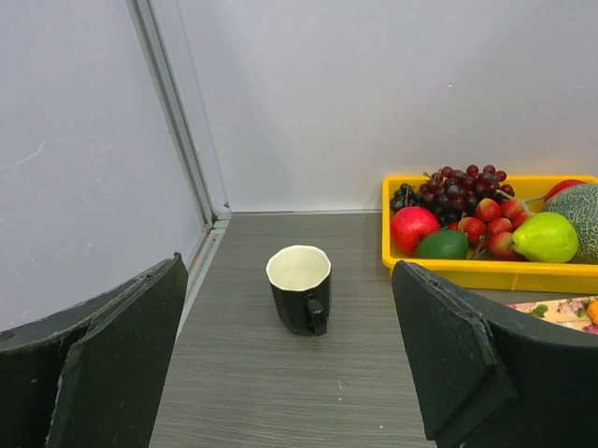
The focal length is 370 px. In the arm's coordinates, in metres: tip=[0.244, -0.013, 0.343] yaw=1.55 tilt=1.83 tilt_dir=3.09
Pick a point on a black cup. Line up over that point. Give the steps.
Black cup: pixel (300, 273)
Going straight down, the gripper lands: below the picture
Gap right in the picture ≈ -0.021 m
Gap up in the picture ≈ 0.267 m
Picture right, in the arm's axes = (cos(yaw), sin(yaw)) = (cos(1.55), sin(1.55)) = (0.021, 1.000)
Picture up, in the arm's axes = (-sin(yaw), cos(yaw)) = (-1.000, 0.021)
Move = gap right × picture right + gap up × picture up = -0.021 × (0.021, 1.000) + 0.267 × (-1.000, 0.021) = (-0.267, -0.015) m
New position = tip + move = (0.244, -0.013) + (-0.267, -0.015) = (-0.023, -0.028) m
Distance to move = √((-0.267)² + (-0.015)²) = 0.267 m
Already lined up (within 0.02 m)? 0.267 ≥ 0.02, so no
